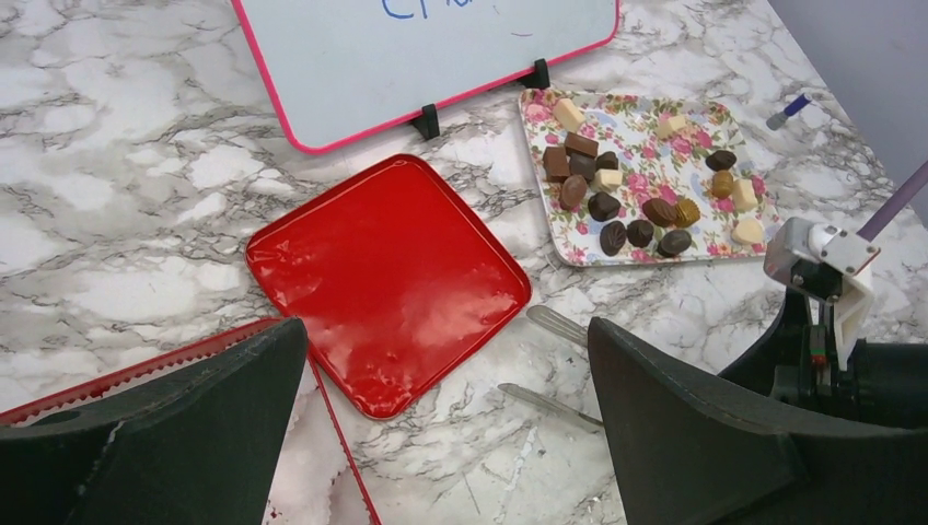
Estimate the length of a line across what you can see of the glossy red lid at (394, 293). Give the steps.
True span ≈ 18.8 cm
Endpoints: (315, 198), (455, 367)
Apparent span = √((455 − 315)² + (367 − 198)²) = 219 px
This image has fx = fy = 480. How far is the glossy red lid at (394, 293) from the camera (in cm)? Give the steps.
Distance from the camera = focal length × true span ÷ apparent span = 480 × 18.8 ÷ 219 = 41.2 cm
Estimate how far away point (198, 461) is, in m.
0.088
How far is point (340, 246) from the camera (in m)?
0.401
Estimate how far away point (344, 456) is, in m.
0.311
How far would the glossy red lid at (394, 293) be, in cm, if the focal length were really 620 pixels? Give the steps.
Distance from the camera = focal length × true span ÷ apparent span = 620 × 18.8 ÷ 219 = 53.2 cm
